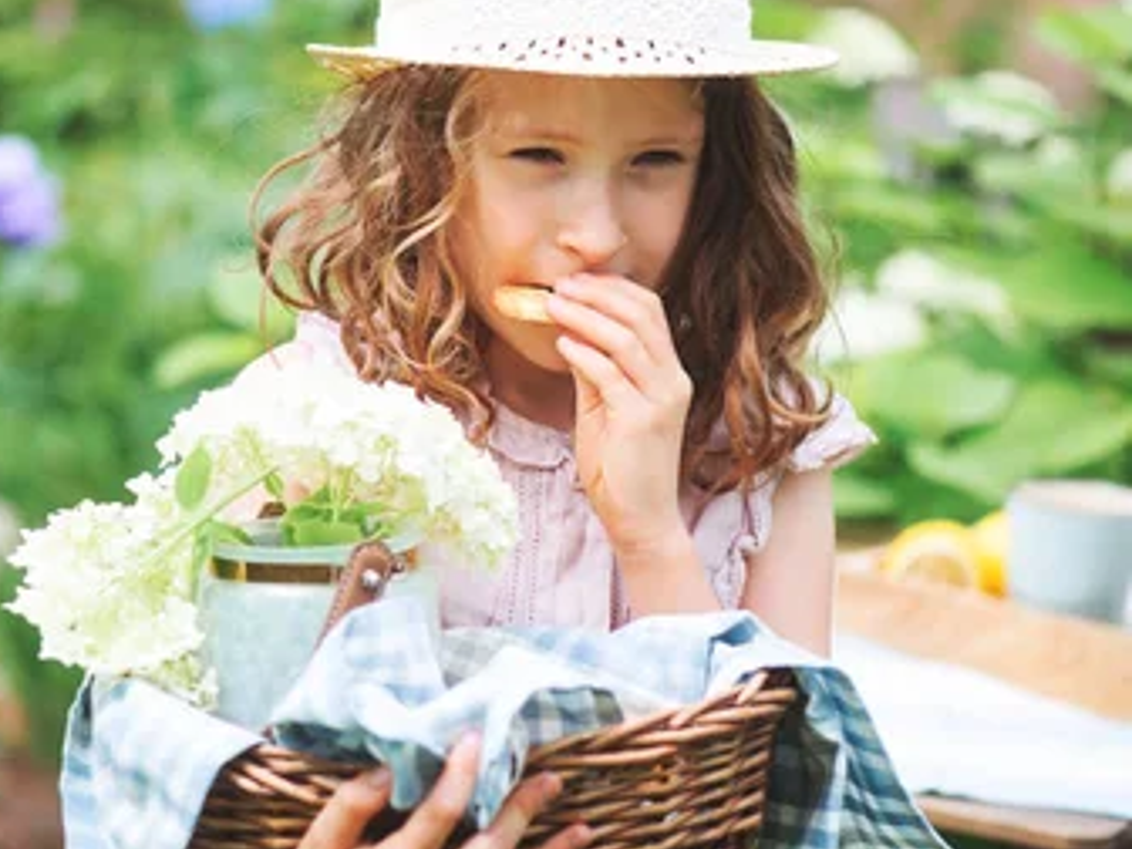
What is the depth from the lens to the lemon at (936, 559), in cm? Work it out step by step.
Edge pixels: (878, 556), (980, 573)
Real span parallel to the image plane ≈ 10.3 cm
Span in the image = √((980 − 878)² + (573 − 556)²) = 103 px
Focal length ≈ 2930 px
Distance from the camera = focal length × real span / span in the image = 2930 × 10.3 / 103 = 293.0 cm
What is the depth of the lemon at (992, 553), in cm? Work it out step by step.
Edge pixels: (990, 514), (996, 597)
Real span parallel to the image plane ≈ 8.4 cm
Span in the image = √((996 − 990)² + (597 − 514)²) = 83 px
Distance from the camera = focal length × real span / span in the image = 2930 × 8.4 / 83 = 296.5 cm
